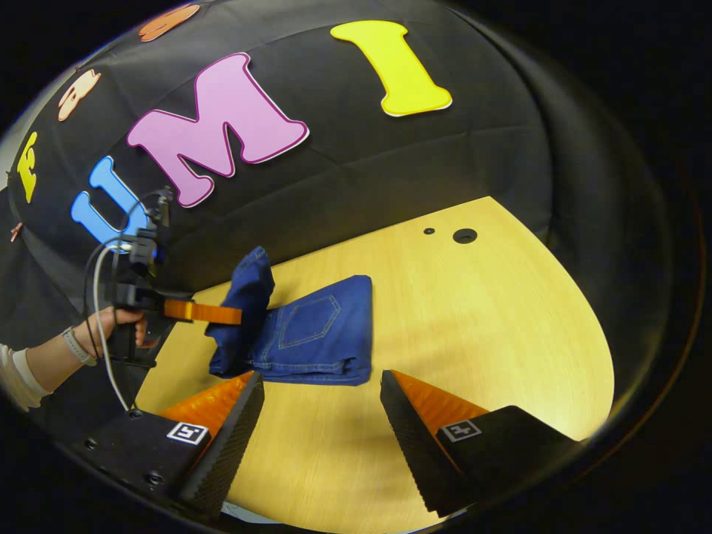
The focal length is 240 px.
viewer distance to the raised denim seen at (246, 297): 0.416 m.
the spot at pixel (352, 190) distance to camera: 0.530 m.
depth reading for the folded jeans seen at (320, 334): 0.372 m.
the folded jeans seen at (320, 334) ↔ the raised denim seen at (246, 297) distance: 0.169 m.
